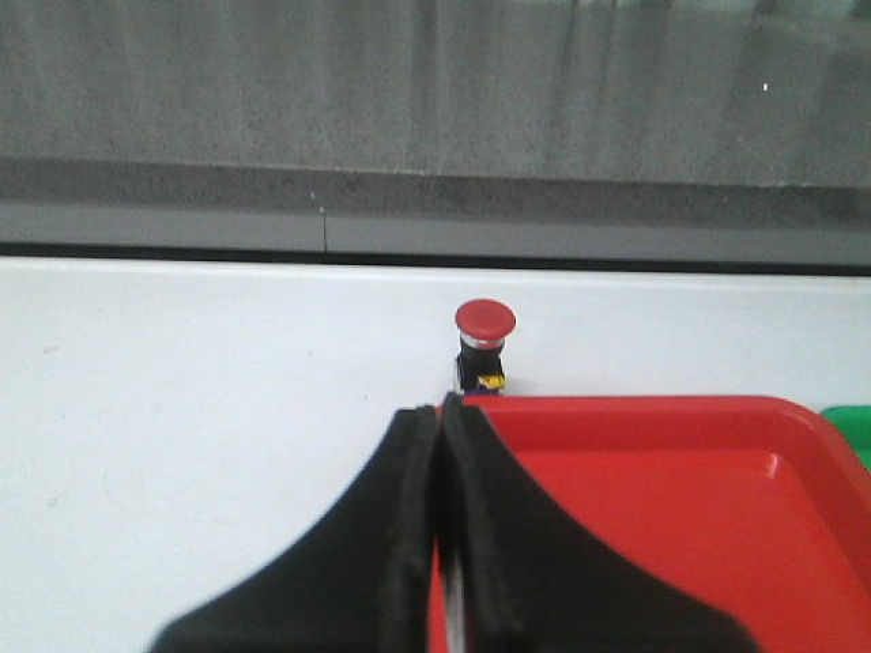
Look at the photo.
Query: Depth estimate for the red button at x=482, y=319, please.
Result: 421 millimetres, roughly.
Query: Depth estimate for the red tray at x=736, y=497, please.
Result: 410 millimetres, roughly.
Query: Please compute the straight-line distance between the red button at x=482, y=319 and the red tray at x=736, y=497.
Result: 188 millimetres or so.
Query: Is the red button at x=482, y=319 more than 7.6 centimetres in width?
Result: no
